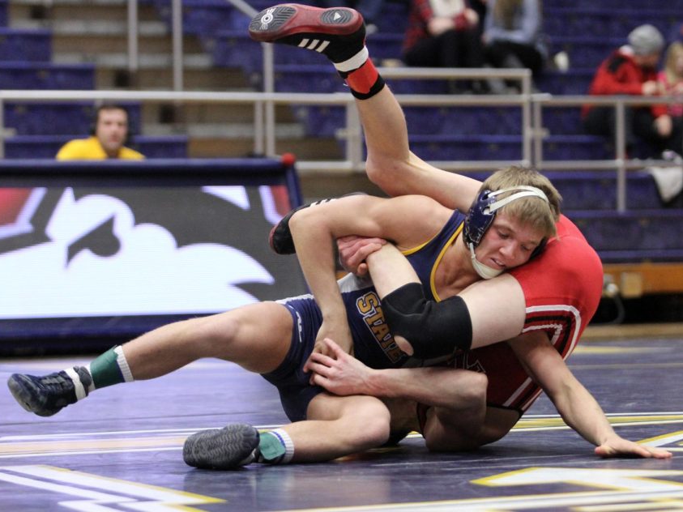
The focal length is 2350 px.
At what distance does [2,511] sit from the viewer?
456 cm

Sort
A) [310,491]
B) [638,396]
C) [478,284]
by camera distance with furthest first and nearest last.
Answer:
[638,396], [478,284], [310,491]

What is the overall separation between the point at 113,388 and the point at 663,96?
7.38 metres

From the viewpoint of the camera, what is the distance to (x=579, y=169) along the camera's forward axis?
51.8ft

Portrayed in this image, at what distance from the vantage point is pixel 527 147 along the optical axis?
49.2 ft

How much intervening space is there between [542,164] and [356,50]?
8.96 metres

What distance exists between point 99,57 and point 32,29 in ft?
2.03

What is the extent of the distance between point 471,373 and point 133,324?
616 cm

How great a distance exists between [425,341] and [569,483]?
85 centimetres

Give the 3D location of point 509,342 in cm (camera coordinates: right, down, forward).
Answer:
(43, 22, 602)

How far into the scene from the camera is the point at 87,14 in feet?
56.7

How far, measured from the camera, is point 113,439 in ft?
21.8

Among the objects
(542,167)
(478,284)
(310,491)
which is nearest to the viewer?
(310,491)

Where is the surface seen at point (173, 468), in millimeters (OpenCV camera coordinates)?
(-397, 503, 5569)

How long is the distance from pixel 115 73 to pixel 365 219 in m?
10.8

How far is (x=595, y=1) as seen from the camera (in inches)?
788

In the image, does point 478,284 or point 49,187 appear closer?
point 478,284

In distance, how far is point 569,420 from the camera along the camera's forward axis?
587 centimetres

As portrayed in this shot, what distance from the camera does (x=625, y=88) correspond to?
1637cm

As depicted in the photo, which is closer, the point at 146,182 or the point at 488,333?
the point at 488,333

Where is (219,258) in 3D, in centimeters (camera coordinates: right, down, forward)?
(-64, 1, 1226)

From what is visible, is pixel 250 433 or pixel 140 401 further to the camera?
pixel 140 401

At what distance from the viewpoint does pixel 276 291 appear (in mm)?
12298
